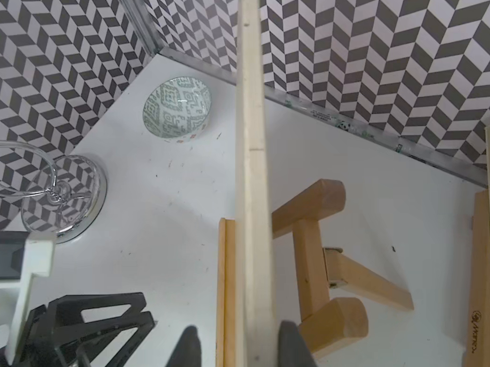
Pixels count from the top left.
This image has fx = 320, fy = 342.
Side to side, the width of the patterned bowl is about 12.3 cm.
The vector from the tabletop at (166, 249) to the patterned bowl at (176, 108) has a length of 24.5 cm.
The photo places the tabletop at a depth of 46.9 cm.
